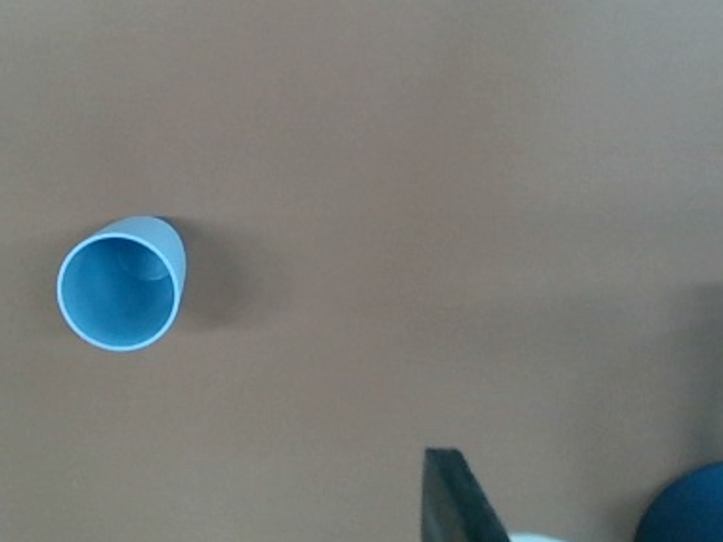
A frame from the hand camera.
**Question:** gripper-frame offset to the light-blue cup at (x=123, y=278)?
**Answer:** 8.8 cm left / 4.6 cm down / 38.7 cm forward

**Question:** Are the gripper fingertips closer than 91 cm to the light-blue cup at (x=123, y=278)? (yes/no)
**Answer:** Yes

